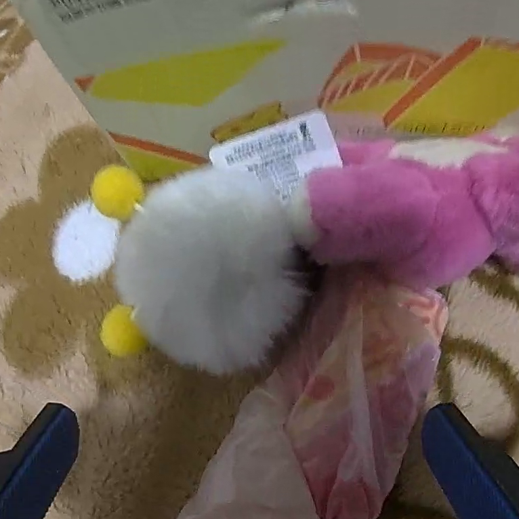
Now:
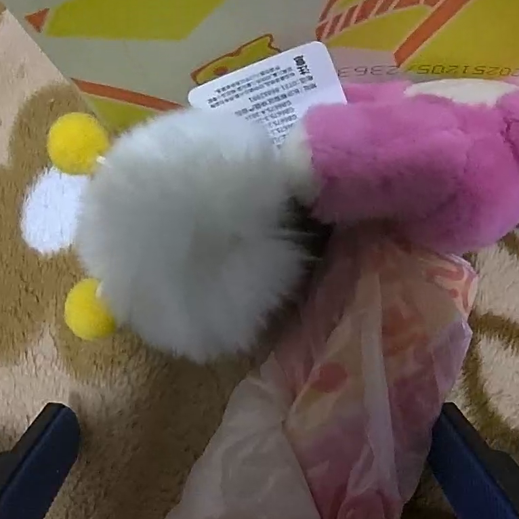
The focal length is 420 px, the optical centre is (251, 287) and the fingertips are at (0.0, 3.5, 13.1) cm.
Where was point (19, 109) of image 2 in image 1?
[47, 146]
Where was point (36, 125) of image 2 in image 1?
[64, 163]
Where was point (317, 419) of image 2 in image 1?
[311, 421]
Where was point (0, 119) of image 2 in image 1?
[28, 154]
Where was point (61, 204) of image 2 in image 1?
[90, 237]
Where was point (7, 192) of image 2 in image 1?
[39, 223]
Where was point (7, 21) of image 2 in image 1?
[32, 60]
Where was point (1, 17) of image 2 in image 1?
[24, 53]
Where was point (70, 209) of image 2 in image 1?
[98, 242]
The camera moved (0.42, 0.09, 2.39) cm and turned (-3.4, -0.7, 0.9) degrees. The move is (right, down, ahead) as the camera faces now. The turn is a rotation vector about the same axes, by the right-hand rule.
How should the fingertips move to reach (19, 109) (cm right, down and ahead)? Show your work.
Same point in image 1: (47, 146)
Lens distortion: too large to triangulate
Depth ≈ 15.5 cm
Right of the camera ≈ -10.4 cm
Down from the camera ≈ -8.0 cm
Offset = (right, down, depth) - fingertips = (-10.4, -8.0, 15.5) - (0.0, 3.5, 13.1) = (-10.4, -11.5, 2.4) cm
Would the fingertips close on that exact spot? no
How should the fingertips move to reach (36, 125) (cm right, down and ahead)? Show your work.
Same point in image 1: (64, 163)
Lens distortion: too large to triangulate
Depth ≈ 15.0 cm
Right of the camera ≈ -9.1 cm
Down from the camera ≈ -6.9 cm
Offset = (right, down, depth) - fingertips = (-9.1, -6.9, 15.0) - (0.0, 3.5, 13.1) = (-9.1, -10.4, 1.9) cm
Would the fingertips close on that exact spot? no
